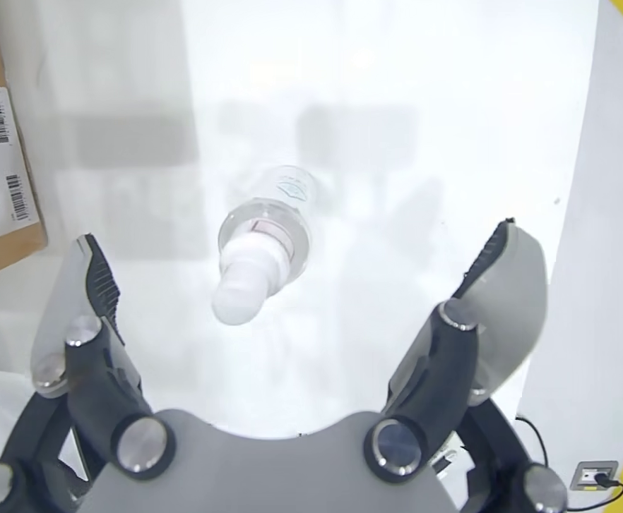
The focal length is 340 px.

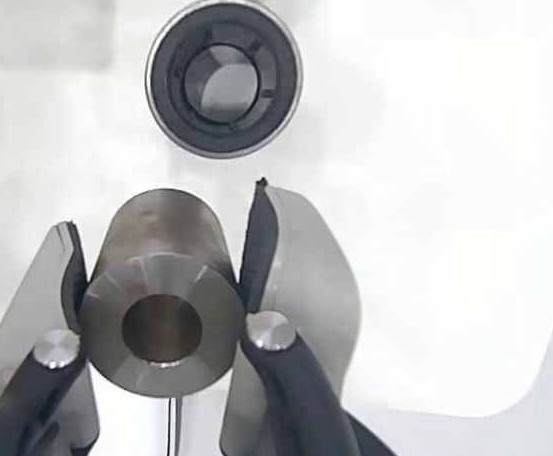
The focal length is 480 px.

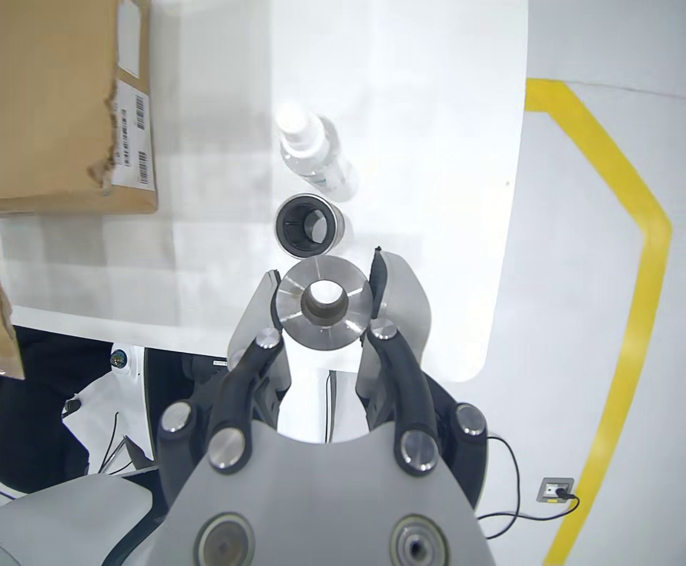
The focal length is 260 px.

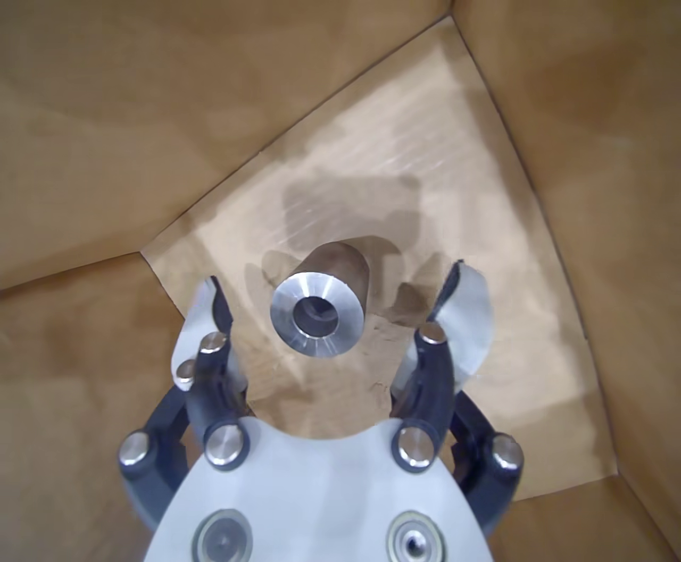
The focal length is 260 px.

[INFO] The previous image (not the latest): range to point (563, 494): 84.7 cm.
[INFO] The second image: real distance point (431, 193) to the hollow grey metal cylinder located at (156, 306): 18.0 cm.
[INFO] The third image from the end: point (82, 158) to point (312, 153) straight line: 11.2 cm.
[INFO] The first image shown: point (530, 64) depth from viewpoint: 18.0 cm.
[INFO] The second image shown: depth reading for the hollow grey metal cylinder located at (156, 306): 9.8 cm.
